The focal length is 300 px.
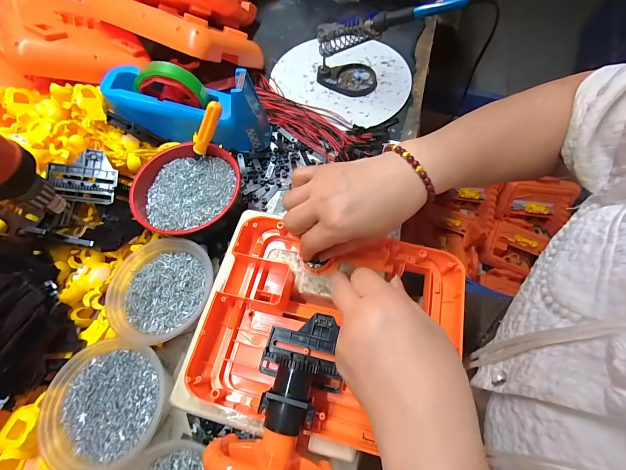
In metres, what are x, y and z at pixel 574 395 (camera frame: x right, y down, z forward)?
(0.163, 0.100, 0.187)

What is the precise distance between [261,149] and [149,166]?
15.3cm

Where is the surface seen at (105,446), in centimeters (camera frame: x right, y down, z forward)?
(-18.1, 18.5, 26.2)

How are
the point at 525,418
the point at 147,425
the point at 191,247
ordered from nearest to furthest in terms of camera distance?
the point at 525,418 → the point at 147,425 → the point at 191,247

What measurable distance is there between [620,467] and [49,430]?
420mm

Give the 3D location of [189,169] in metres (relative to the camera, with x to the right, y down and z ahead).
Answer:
(-0.158, -0.083, 0.381)

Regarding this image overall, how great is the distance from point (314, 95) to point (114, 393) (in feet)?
1.57

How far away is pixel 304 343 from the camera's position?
0.918 ft

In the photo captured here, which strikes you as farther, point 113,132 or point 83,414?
point 113,132

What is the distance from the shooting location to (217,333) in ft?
0.94

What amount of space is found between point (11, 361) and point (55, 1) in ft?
1.63

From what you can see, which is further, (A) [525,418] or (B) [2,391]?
(B) [2,391]

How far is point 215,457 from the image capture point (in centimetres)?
20.4

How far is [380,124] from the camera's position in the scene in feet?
1.51

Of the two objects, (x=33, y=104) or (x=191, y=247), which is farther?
(x=33, y=104)

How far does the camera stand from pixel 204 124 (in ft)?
1.11

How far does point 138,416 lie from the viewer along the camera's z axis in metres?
0.27

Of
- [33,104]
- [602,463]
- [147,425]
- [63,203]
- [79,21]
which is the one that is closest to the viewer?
[602,463]

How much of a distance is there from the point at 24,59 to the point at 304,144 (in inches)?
13.86

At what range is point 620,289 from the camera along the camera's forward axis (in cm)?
18.7

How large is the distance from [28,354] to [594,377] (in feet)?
1.58

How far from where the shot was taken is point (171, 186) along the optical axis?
373 millimetres

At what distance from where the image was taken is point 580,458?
0.17m
